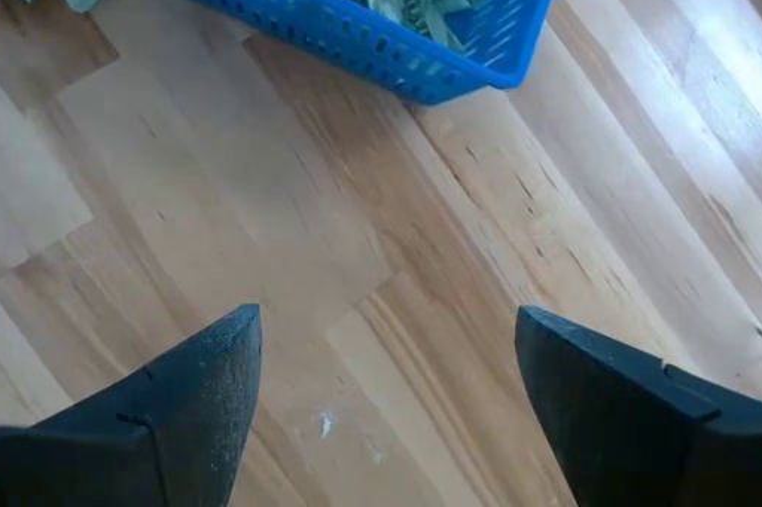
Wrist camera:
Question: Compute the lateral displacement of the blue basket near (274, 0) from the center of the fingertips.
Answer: 3.8 cm left

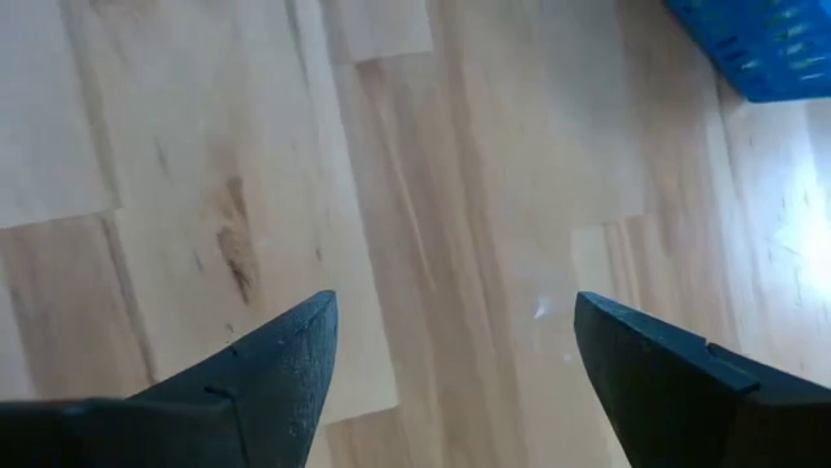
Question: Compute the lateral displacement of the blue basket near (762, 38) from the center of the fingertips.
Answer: 12.5 cm right

